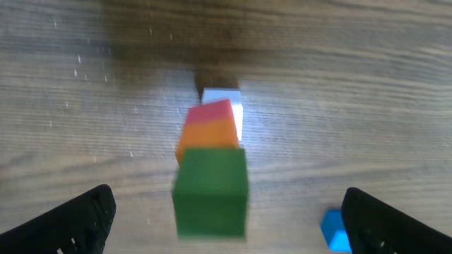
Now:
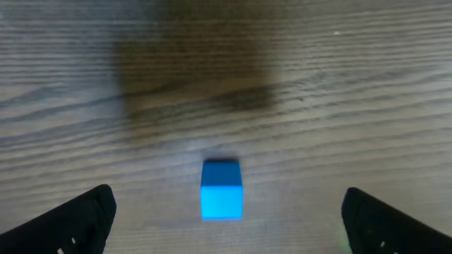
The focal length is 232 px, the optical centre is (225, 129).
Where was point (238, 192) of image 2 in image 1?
hidden
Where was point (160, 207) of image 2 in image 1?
[284, 235]
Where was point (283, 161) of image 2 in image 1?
hidden
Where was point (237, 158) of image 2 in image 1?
hidden
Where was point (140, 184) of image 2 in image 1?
[277, 220]
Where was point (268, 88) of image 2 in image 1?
[390, 170]
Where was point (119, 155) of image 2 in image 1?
[272, 202]
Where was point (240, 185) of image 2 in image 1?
hidden
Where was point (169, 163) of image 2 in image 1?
[304, 209]
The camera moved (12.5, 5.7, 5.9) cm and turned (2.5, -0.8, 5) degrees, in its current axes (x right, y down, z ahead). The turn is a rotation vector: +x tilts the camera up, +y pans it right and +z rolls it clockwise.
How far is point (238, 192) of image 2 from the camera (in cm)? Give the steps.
Same point in image 1: hidden, so can't triangulate
Depth ≈ 14.1 cm
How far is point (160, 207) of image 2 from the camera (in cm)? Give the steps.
Same point in image 1: (284, 235)
Lens distortion: small
Corrected for the turn = (284, 235) rotated by (-2.5, 0.8, -5) degrees = (298, 242)
Parallax in x = 298 − 160 = 138 px
Pixels from centre = 298 − 225 = 73 px
Depth = (focal length × move right − pixels from centre × move ahead) / parallax = (232 × 12.5 − 73 × 5.9) / 138 = (2900 − 430.7) / 138 = 2469.3 / 138 = 17.9 cm
